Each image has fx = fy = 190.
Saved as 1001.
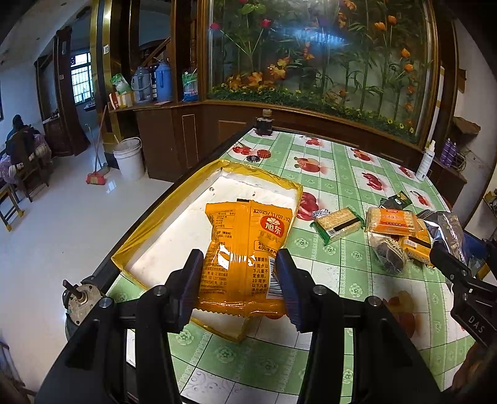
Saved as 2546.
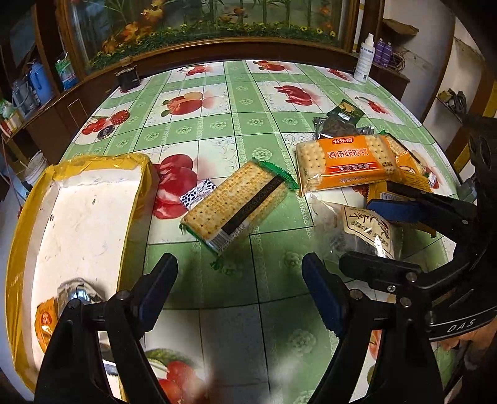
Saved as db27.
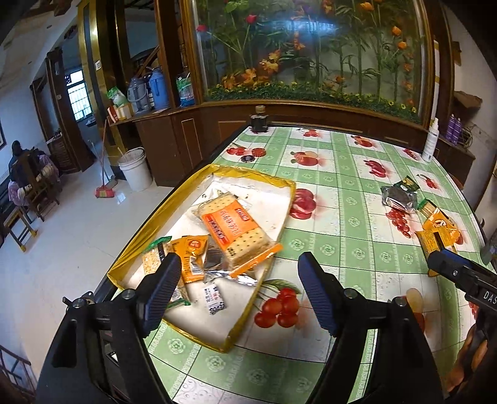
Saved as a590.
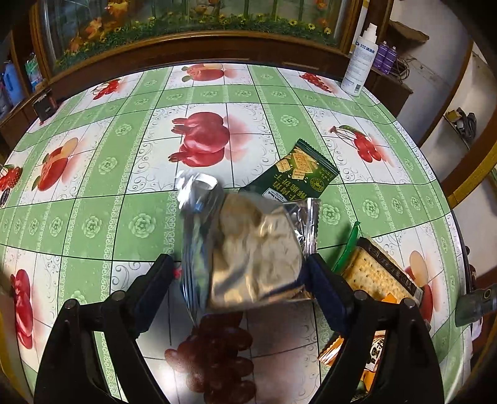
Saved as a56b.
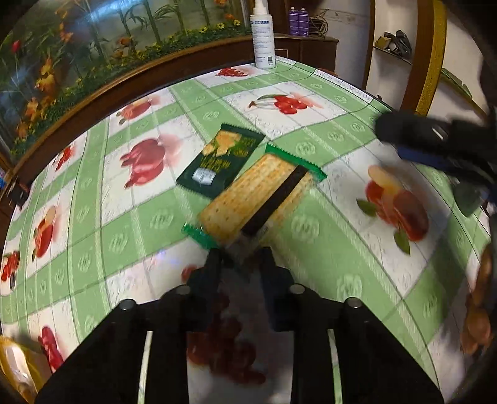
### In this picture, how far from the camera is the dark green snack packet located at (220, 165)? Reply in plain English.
The range from the camera to the dark green snack packet located at (220, 165) is 171 millimeters.

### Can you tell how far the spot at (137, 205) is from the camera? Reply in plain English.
The spot at (137, 205) lies at roughly 169 millimeters from the camera.

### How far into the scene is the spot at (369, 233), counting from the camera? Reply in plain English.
The spot at (369, 233) appears at a camera distance of 125 millimeters.

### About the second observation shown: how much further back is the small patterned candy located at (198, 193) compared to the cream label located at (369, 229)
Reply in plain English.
Seen from the camera, the small patterned candy located at (198, 193) lies further off than the cream label located at (369, 229) by about 53 millimeters.

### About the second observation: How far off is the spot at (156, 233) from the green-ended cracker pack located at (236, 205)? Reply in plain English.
Between the green-ended cracker pack located at (236, 205) and the spot at (156, 233), the distance is 79 millimeters.

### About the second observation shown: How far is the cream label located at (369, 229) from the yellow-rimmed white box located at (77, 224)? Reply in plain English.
Measured in 3D, the distance from the cream label located at (369, 229) to the yellow-rimmed white box located at (77, 224) is 290 millimeters.

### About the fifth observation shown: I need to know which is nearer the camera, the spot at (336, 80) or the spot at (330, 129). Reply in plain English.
Of the spot at (336, 80) and the spot at (330, 129), nearest the camera position is the spot at (330, 129).

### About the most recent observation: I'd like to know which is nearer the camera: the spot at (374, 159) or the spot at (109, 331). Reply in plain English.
Measured from the camera, the closer of the spot at (374, 159) and the spot at (109, 331) is the spot at (109, 331).

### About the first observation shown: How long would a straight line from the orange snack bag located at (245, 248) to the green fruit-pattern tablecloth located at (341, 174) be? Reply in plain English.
The straight-line distance between the orange snack bag located at (245, 248) and the green fruit-pattern tablecloth located at (341, 174) is 468 millimeters.

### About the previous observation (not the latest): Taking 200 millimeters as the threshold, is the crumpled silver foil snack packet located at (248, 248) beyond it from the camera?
No.

